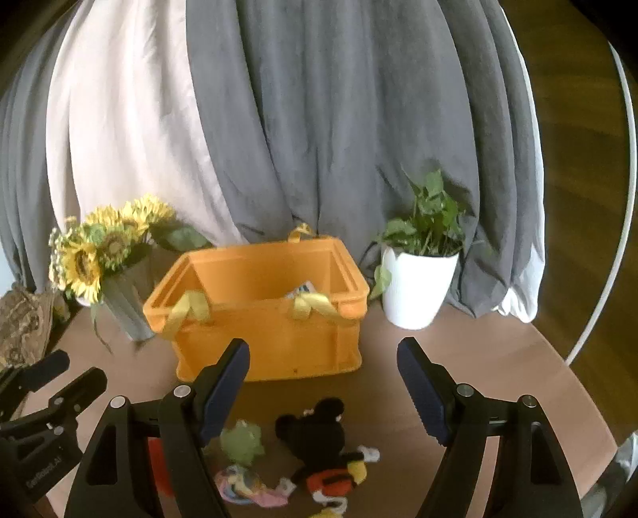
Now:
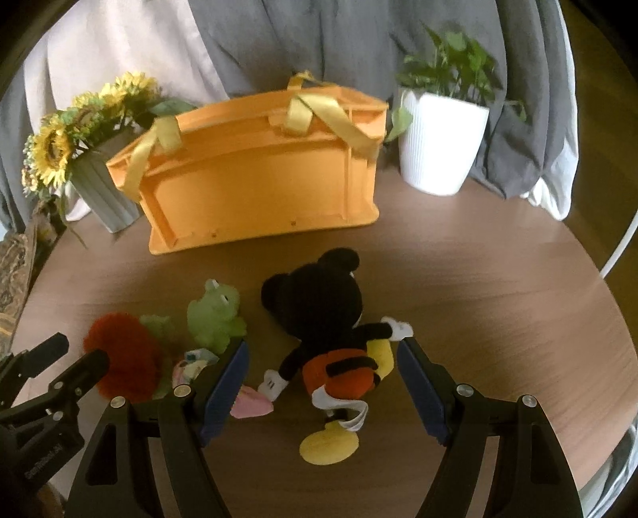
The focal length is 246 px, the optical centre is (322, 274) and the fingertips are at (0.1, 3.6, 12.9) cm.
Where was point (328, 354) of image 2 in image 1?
[323, 472]
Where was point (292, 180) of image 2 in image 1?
[295, 345]
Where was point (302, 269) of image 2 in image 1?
[304, 418]
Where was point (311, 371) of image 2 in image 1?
[312, 482]
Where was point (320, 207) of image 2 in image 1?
[316, 361]
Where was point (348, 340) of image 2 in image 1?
[335, 462]
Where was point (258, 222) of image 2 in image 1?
[268, 369]
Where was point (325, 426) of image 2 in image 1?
[321, 511]
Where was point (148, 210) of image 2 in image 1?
[178, 348]
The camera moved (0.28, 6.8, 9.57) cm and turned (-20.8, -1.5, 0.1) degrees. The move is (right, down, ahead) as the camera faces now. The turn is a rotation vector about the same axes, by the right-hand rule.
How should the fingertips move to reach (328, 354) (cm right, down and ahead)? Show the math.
Match in image 1: (323, 472)
Lens distortion: too large to triangulate
Depth ≈ 13.8 cm
Right of the camera ≈ 0.4 cm
Down from the camera ≈ 4.7 cm
Offset = (right, down, depth) - fingertips = (0.4, 4.7, 13.8) - (0.1, 3.6, 12.9) = (0.3, 1.1, 0.9) cm
Between the fingers? maybe
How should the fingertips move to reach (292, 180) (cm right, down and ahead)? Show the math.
Match in image 1: (295, 345)
Lens distortion: too large to triangulate
Depth ≈ 23.2 cm
Right of the camera ≈ -3.0 cm
Down from the camera ≈ -9.4 cm
Offset = (right, down, depth) - fingertips = (-3.0, -9.4, 23.2) - (0.1, 3.6, 12.9) = (-3.1, -13.0, 10.3) cm
Between the fingers? no
